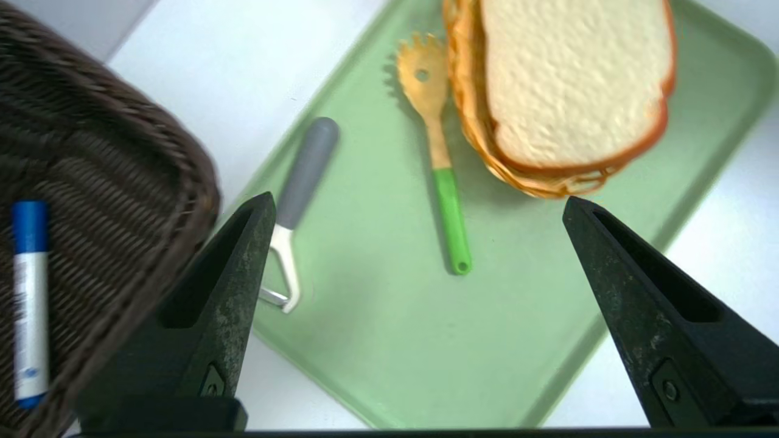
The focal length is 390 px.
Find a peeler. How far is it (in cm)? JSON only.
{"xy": [297, 201], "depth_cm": 28.4}
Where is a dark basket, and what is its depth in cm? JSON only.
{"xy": [109, 164], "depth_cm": 30.5}
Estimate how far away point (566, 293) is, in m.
0.281
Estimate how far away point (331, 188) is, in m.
0.299
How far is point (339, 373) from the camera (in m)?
0.288
